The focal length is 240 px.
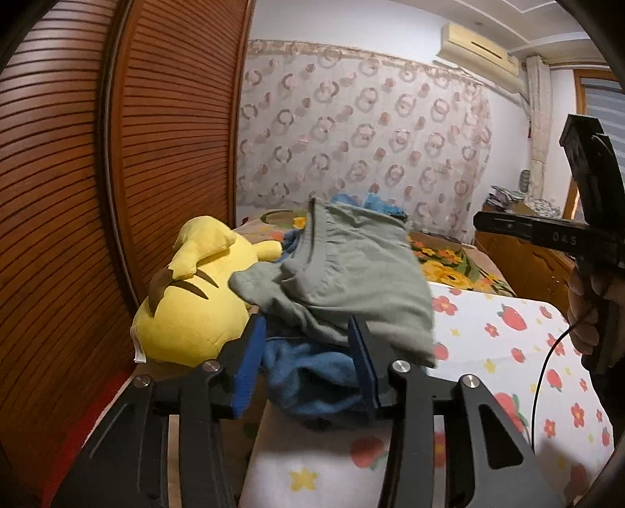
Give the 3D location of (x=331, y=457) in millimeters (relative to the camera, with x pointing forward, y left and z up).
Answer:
(155, -22, -163)

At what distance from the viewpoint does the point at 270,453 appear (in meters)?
0.154

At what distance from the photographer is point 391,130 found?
1665mm

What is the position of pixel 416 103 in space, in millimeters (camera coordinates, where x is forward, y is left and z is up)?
(1510, -901, 1306)

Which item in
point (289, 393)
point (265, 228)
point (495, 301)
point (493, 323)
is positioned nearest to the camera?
point (289, 393)

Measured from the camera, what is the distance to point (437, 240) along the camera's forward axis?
137.0cm

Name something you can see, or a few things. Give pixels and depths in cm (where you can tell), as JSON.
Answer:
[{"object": "blue garment", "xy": [313, 375], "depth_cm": 13.9}, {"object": "patterned curtain", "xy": [359, 133], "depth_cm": 171.5}, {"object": "wooden slatted wardrobe doors", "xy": [78, 195]}, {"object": "yellow plush toy", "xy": [191, 305], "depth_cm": 37.4}, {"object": "white strawberry-print sheet", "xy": [508, 344]}]

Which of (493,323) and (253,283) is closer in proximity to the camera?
(253,283)

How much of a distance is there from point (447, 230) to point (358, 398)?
2.234 meters

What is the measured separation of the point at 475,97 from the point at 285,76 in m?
1.657

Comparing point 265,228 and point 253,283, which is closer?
point 253,283

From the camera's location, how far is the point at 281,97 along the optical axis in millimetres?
1606

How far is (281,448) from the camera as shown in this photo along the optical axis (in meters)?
0.158

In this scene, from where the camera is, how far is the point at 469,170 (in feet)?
5.458

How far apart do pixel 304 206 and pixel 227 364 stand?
80.64 inches

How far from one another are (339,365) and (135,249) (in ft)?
1.875

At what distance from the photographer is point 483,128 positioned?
1464mm

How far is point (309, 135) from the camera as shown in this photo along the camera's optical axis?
1761mm
